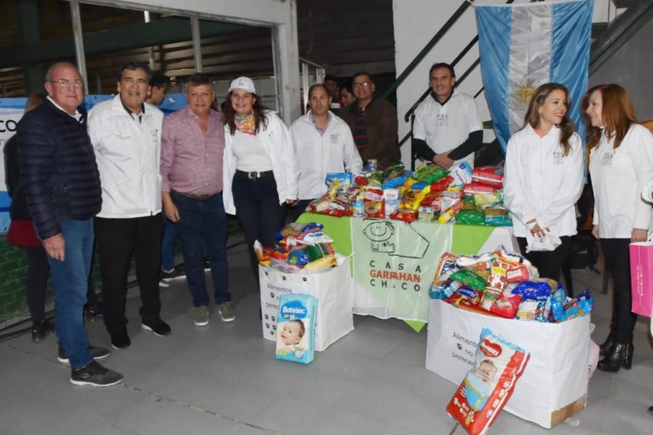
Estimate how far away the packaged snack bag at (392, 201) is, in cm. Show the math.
Edges: (389, 188), (389, 217)
Real size ≈ 17.7 cm
Apparent size = 217 - 188 = 29 px
Focal length ≈ 560 px
Depth = focal length * real size / apparent size = 560 * 17.7 / 29 = 341.8 cm
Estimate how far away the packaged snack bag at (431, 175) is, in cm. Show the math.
Edges: (412, 174), (447, 174)
Real size ≈ 22.1 cm
Apparent size = 447 - 412 = 35 px
Depth = focal length * real size / apparent size = 560 * 22.1 / 35 = 353.6 cm
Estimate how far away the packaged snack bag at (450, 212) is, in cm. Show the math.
Edges: (439, 223), (462, 202)
Real size ≈ 17.7 cm
Apparent size = sqrt((462 - 439)^2 + (223 - 202)^2) = 31 px
Depth = focal length * real size / apparent size = 560 * 17.7 / 31 = 319.7 cm
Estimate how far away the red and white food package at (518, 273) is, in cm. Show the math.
Edges: (506, 274), (530, 274)
Real size ≈ 11.2 cm
Apparent size = 530 - 506 = 24 px
Depth = focal length * real size / apparent size = 560 * 11.2 / 24 = 261.3 cm
